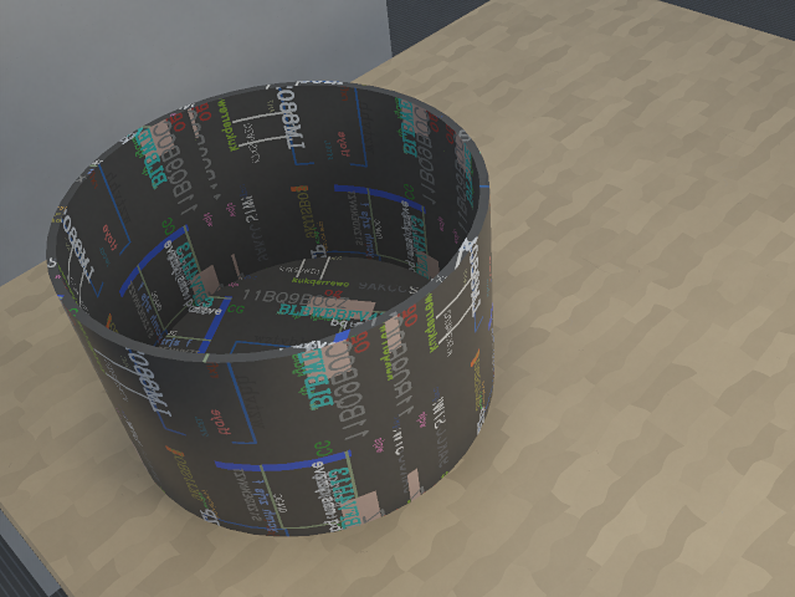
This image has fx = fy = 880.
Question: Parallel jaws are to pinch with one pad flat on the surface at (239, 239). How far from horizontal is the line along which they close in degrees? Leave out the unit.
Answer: 0

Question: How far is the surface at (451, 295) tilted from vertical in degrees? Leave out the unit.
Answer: 0

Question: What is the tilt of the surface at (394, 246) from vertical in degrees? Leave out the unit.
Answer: 0

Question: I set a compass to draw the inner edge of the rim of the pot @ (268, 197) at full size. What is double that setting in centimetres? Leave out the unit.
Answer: 21.4

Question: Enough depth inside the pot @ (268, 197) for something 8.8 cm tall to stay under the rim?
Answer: Yes.

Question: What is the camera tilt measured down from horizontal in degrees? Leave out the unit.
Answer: 44

